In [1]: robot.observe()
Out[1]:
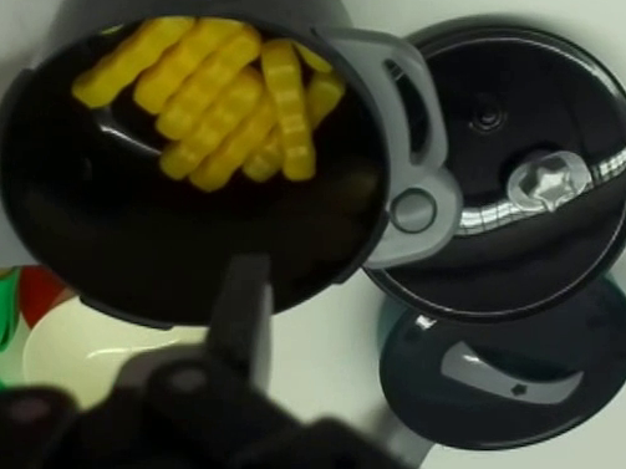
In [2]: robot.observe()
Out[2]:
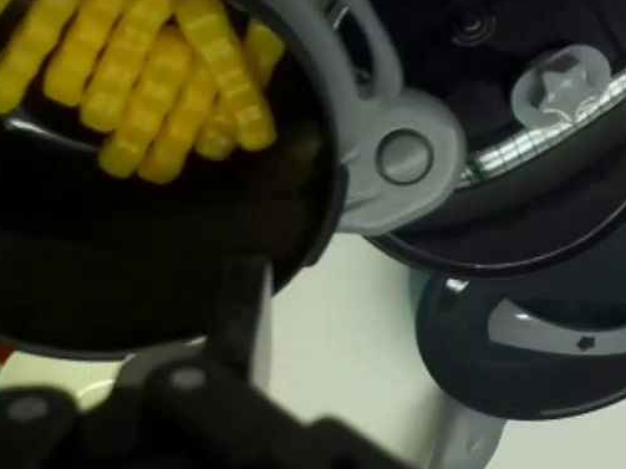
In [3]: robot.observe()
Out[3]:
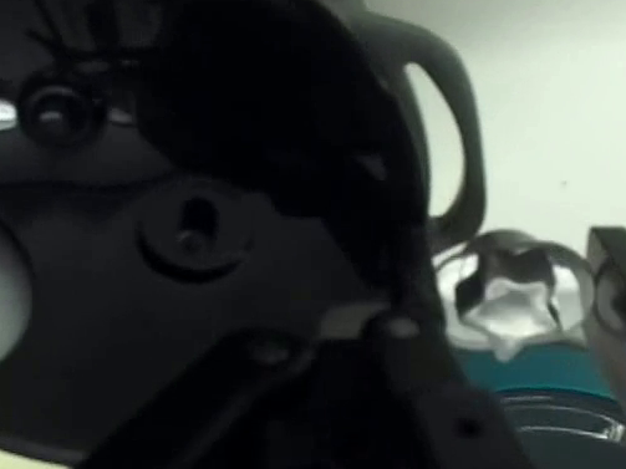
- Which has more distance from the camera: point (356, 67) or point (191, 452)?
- point (356, 67)
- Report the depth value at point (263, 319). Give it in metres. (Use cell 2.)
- 0.143 m
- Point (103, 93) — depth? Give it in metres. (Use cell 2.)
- 0.273 m
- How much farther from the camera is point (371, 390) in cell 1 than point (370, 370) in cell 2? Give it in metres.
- 0.065 m
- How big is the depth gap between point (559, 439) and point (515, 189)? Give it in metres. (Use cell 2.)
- 0.129 m
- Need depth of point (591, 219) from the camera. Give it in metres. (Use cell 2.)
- 0.302 m
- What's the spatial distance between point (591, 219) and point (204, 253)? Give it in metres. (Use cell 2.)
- 0.128 m
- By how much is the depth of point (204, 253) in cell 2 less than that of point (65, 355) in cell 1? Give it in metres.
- 0.085 m
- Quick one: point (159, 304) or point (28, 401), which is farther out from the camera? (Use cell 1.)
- point (159, 304)
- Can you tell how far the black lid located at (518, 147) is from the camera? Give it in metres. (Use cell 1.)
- 0.348 m
